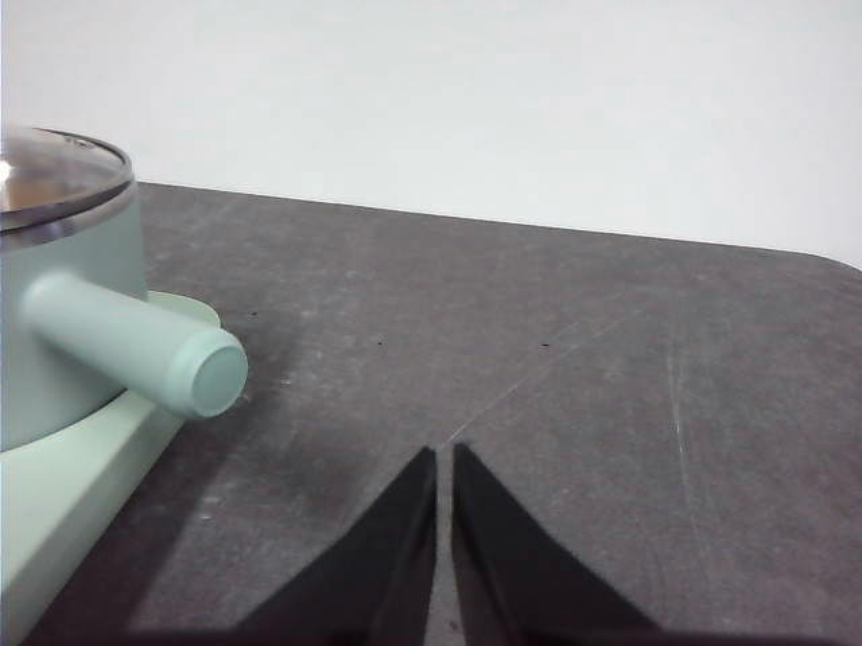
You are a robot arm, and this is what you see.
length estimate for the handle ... 8.7 cm
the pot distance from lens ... 21.2 cm
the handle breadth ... 2.8 cm
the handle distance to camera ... 19.1 cm
